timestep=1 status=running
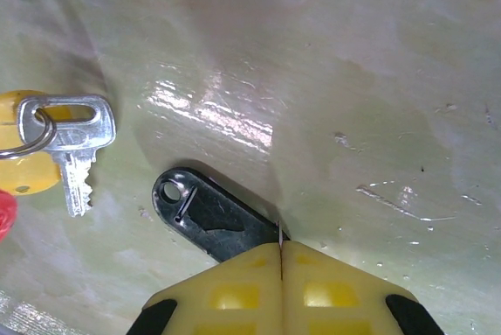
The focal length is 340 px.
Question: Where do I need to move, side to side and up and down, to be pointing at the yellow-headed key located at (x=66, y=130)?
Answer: left: 6.3 cm, then up: 2.9 cm

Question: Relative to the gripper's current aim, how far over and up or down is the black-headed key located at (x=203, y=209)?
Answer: left: 2.4 cm, then up: 0.5 cm

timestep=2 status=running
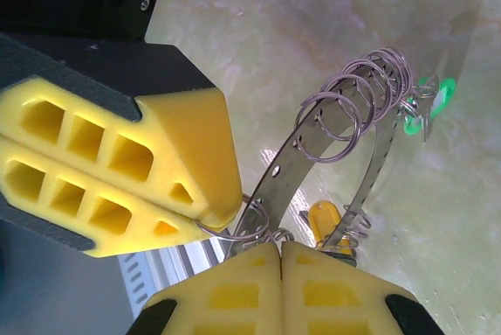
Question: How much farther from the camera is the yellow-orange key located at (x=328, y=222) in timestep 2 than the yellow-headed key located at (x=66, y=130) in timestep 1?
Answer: 15.0 cm

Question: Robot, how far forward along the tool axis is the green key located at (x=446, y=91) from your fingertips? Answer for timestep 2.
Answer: 14.7 cm

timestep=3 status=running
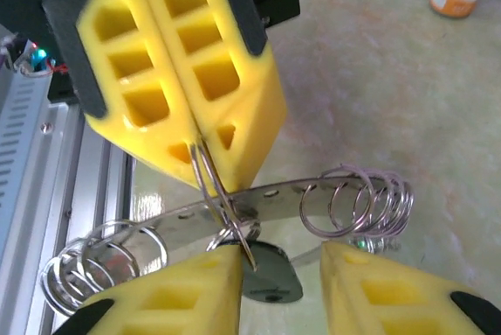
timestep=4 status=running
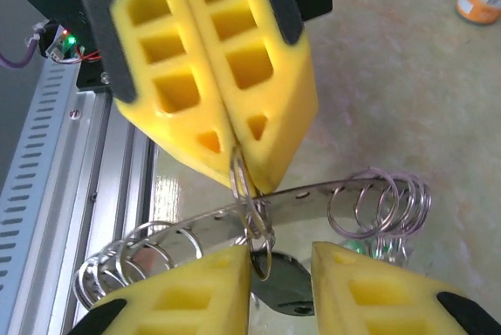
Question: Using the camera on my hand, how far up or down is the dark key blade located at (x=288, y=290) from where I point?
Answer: down: 2.7 cm

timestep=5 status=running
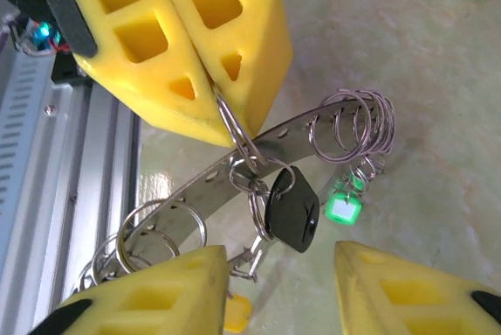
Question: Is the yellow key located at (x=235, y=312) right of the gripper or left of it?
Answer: left

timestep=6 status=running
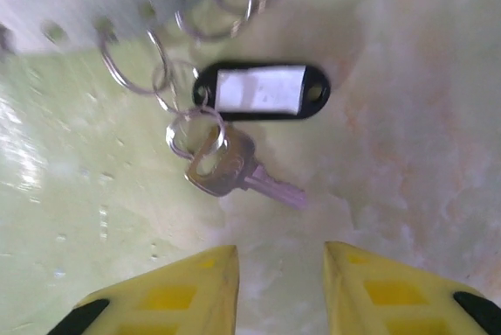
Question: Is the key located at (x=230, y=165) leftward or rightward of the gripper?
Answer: left

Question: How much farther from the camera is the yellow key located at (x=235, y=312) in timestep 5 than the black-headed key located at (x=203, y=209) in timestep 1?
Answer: 11.9 cm

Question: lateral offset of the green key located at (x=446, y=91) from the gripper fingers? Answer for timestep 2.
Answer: right: 11.3 cm

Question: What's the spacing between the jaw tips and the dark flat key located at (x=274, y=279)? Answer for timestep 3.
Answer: 2.2 cm

